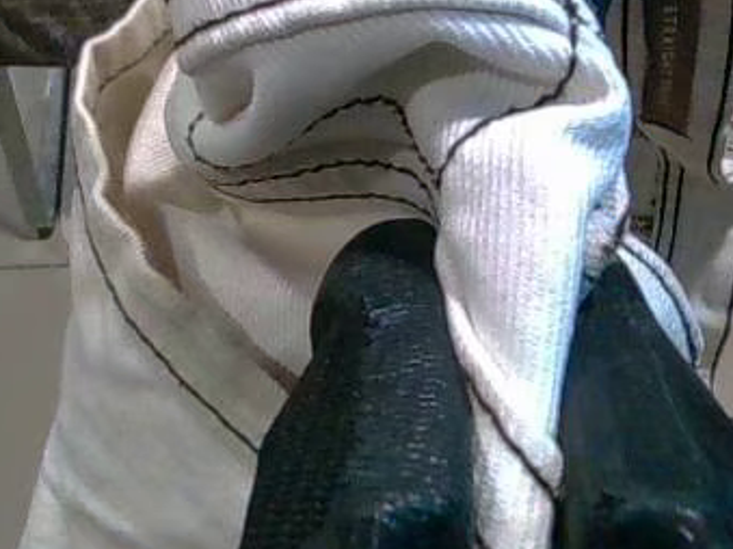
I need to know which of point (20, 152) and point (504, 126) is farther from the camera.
Point (20, 152)
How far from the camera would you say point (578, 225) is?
6.7 cm
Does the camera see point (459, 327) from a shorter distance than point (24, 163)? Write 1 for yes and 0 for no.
1
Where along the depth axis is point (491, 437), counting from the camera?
6.7 cm
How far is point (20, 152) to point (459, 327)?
97.7 cm
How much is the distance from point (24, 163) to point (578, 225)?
99.0 cm
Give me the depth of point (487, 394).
6.7 cm
